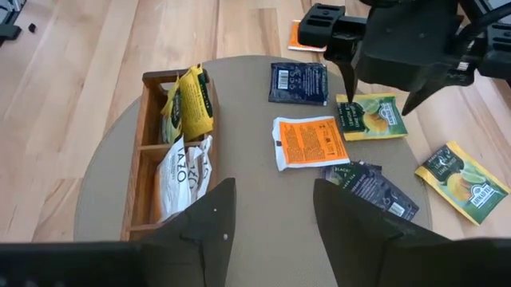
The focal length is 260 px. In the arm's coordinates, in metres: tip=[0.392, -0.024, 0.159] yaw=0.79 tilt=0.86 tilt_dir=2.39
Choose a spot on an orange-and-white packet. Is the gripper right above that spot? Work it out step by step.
Orange-and-white packet: pixel (309, 147)
Spot straight below the gripper: (269, 244)
Gap right in the picture ~ 0.049 m
Gap up in the picture ~ 0.103 m
Picture right, in the arm's axes = (cos(yaw), sin(yaw)) = (cos(0.79), sin(0.79)) = (0.704, 0.710)
Picture up, in the arm's axes = (-sin(yaw), cos(yaw)) = (-0.710, 0.704)
Move = gap right * picture right + gap up * picture up = 0.049 * (0.704, 0.710) + 0.103 * (-0.710, 0.704) = (-0.039, 0.107) m
Goal = tip + move = (0.392, -0.024) + (-0.039, 0.107) = (0.353, 0.083) m
Length of the move = sqrt((-0.039)**2 + 0.107**2) = 0.114 m
Lined up (within 0.02 m)? 0.114 >= 0.02, so no
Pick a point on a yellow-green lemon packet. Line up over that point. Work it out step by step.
Yellow-green lemon packet: pixel (464, 182)
Spot straight below the gripper: (269, 244)
Gap right in the picture ~ 0.210 m
Gap up in the picture ~ 0.058 m
Picture right, in the arm's axes = (cos(yaw), sin(yaw)) = (cos(0.79), sin(0.79)) = (0.704, 0.710)
Picture up, in the arm's axes = (-sin(yaw), cos(yaw)) = (-0.710, 0.704)
Move = gap right * picture right + gap up * picture up = 0.210 * (0.704, 0.710) + 0.058 * (-0.710, 0.704) = (0.107, 0.190) m
Goal = tip + move = (0.392, -0.024) + (0.107, 0.190) = (0.499, 0.166) m
Length of the move = sqrt(0.107**2 + 0.190**2) = 0.218 m
Lined up to begin with (within 0.02 m)? 0.218 >= 0.02, so no
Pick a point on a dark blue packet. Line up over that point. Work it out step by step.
Dark blue packet: pixel (299, 87)
Spot straight below the gripper: (269, 244)
Gap right in the picture ~ 0.043 m
Gap up in the picture ~ 0.191 m
Picture right, in the arm's axes = (cos(yaw), sin(yaw)) = (cos(0.79), sin(0.79)) = (0.704, 0.710)
Picture up, in the arm's axes = (-sin(yaw), cos(yaw)) = (-0.710, 0.704)
Move = gap right * picture right + gap up * picture up = 0.043 * (0.704, 0.710) + 0.191 * (-0.710, 0.704) = (-0.105, 0.165) m
Goal = tip + move = (0.392, -0.024) + (-0.105, 0.165) = (0.287, 0.141) m
Length of the move = sqrt((-0.105)**2 + 0.165**2) = 0.196 m
Lined up to begin with (within 0.02 m)? 0.196 >= 0.02, so no
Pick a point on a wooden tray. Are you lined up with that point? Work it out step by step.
Wooden tray: pixel (139, 222)
Spot straight below the gripper: (269, 244)
Gap right in the picture ~ -0.114 m
Gap up in the picture ~ 0.011 m
Picture right, in the arm's axes = (cos(yaw), sin(yaw)) = (cos(0.79), sin(0.79)) = (0.704, 0.710)
Picture up, in the arm's axes = (-sin(yaw), cos(yaw)) = (-0.710, 0.704)
Move = gap right * picture right + gap up * picture up = -0.114 * (0.704, 0.710) + 0.011 * (-0.710, 0.704) = (-0.088, -0.073) m
Goal = tip + move = (0.392, -0.024) + (-0.088, -0.073) = (0.304, -0.097) m
Length of the move = sqrt((-0.088)**2 + (-0.073)**2) = 0.114 m
Lined up (within 0.02 m)? 0.114 >= 0.02, so no
